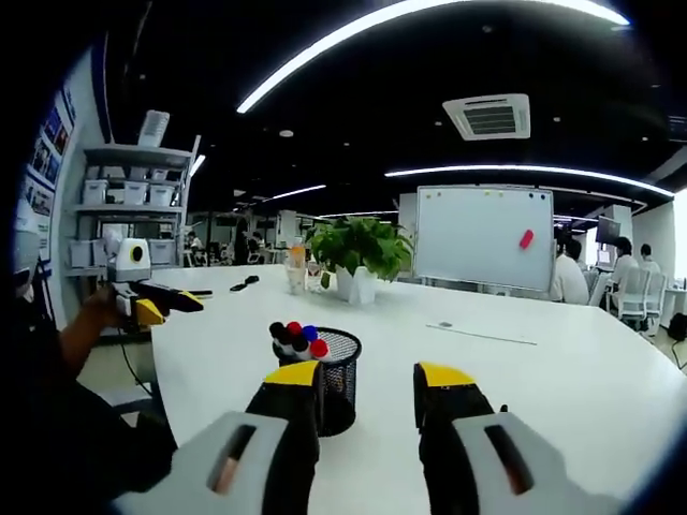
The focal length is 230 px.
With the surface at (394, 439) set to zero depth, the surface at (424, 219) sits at 123.6 cm.
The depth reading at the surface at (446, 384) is 8.9 cm.
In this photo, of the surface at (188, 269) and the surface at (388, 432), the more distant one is the surface at (188, 269).
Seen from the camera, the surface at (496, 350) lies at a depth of 38.9 cm.
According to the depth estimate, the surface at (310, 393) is 7.3 cm from the camera.
